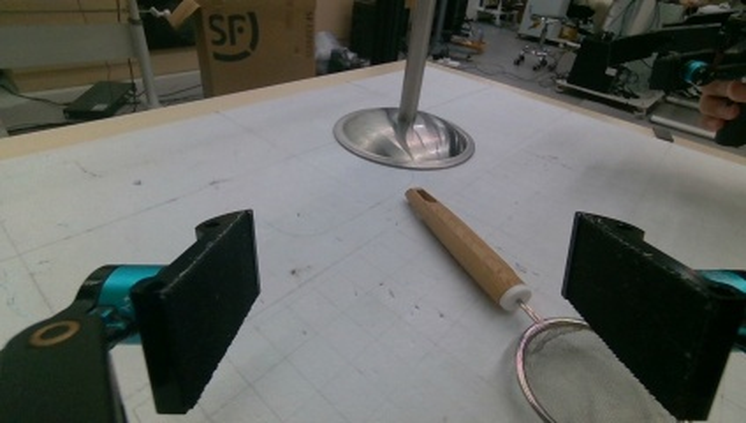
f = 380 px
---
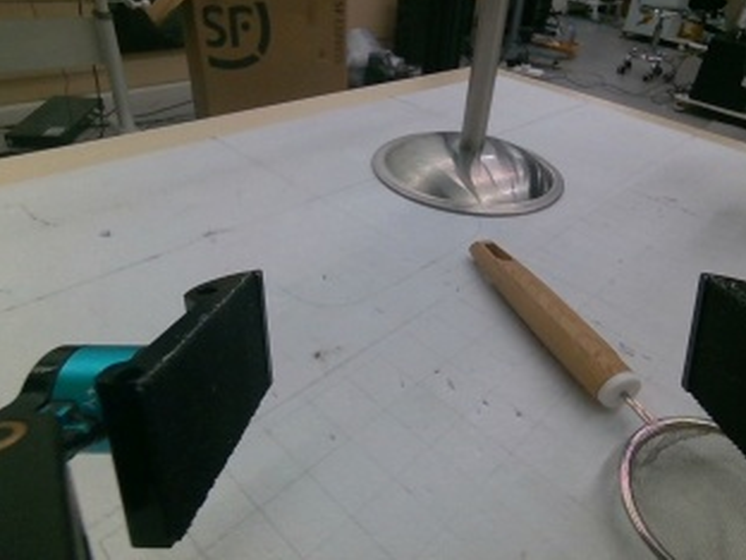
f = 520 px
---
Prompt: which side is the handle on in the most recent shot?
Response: right

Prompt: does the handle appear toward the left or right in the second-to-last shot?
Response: right

